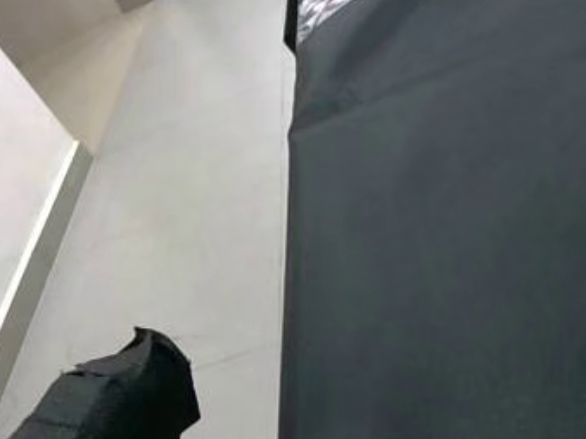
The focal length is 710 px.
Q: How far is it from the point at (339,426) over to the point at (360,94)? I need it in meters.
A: 0.162 m
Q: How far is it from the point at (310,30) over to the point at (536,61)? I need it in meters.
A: 0.145 m
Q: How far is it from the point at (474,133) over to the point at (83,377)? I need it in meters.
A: 0.195 m
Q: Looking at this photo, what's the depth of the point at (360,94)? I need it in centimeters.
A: 30.5 cm
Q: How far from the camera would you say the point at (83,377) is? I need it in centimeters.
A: 8.4 cm
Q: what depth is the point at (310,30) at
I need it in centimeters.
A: 37.6 cm
